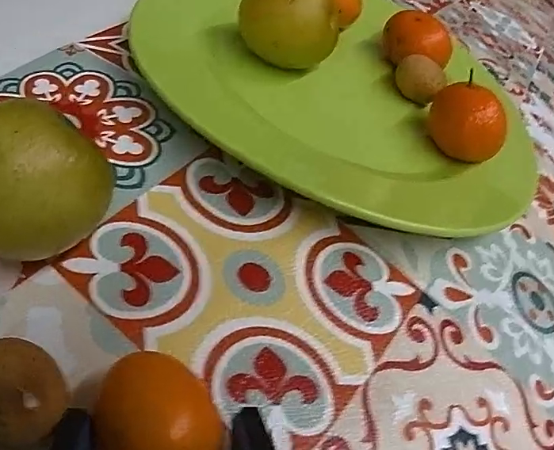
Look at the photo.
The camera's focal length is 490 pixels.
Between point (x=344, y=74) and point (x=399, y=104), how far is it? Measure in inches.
1.3

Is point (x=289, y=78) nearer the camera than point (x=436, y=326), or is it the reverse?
point (x=436, y=326)

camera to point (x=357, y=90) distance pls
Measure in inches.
9.7

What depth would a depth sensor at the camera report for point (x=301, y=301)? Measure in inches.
6.4

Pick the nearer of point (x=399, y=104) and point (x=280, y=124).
point (x=280, y=124)

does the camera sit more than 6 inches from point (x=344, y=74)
Yep.

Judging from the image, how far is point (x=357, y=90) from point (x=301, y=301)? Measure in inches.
5.2

